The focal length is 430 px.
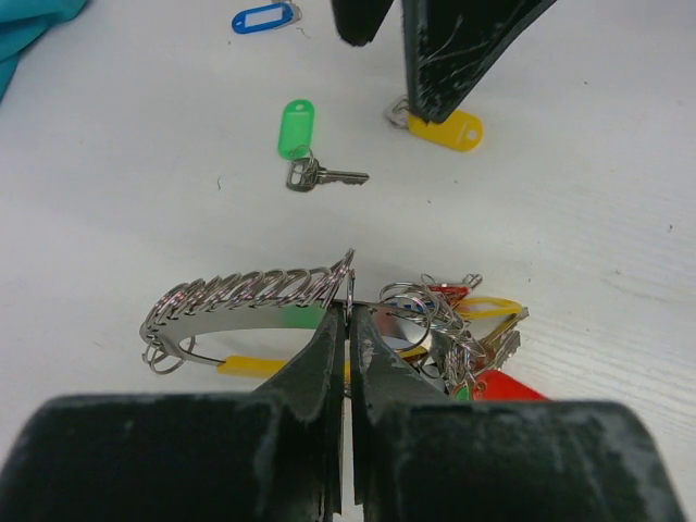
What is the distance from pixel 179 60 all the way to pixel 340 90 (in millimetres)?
135

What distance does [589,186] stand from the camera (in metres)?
0.24

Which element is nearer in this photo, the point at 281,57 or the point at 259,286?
the point at 259,286

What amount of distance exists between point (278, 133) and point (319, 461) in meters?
0.26

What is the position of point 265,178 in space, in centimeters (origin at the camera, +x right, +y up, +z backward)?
(-5.7, 5.2, -27.4)

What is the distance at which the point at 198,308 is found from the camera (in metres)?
0.15

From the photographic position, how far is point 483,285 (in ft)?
0.75

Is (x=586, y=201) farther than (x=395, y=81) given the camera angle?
No

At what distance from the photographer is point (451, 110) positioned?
114 mm

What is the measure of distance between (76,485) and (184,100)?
0.33m

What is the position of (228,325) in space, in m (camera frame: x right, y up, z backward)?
(-0.047, -0.024, -0.158)

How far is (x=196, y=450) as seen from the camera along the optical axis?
0.03 m

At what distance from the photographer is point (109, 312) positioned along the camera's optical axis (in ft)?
0.84

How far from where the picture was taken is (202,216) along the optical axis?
270 millimetres

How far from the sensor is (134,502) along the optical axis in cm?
2.9

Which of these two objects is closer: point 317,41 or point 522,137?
point 522,137

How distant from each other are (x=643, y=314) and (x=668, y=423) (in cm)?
5.1
